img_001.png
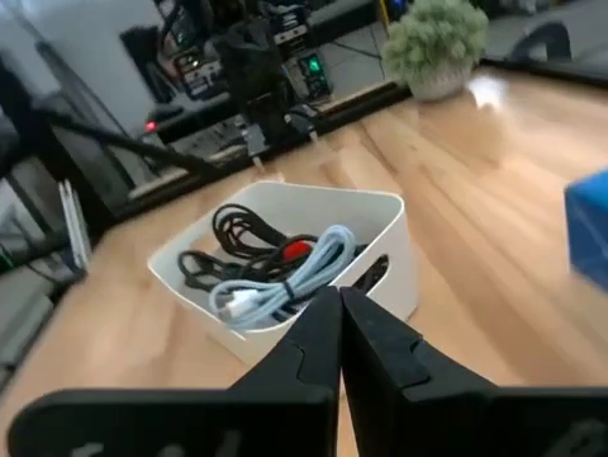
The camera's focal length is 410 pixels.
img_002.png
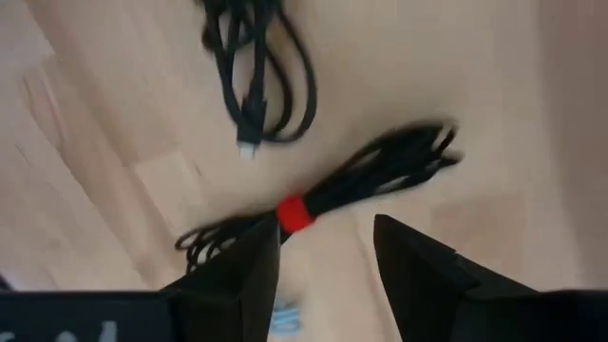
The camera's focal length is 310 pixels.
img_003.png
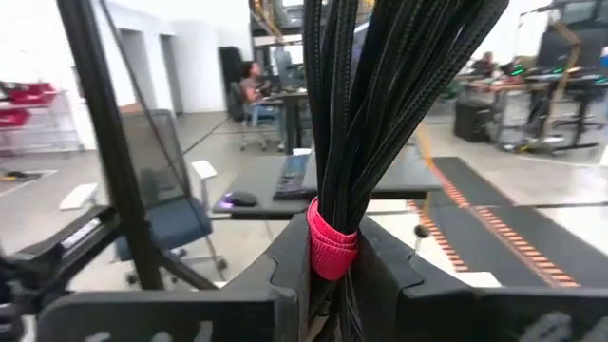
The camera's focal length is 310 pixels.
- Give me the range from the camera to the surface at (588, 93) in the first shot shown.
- about 48.5 centimeters
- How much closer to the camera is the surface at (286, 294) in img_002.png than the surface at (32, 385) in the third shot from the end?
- 16.8 centimeters
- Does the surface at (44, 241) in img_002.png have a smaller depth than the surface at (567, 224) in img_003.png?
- yes
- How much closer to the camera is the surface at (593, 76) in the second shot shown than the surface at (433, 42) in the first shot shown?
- 42.5 centimeters
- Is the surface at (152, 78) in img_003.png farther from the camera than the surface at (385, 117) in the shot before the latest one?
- yes
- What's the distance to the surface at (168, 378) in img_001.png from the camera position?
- about 33.7 centimeters
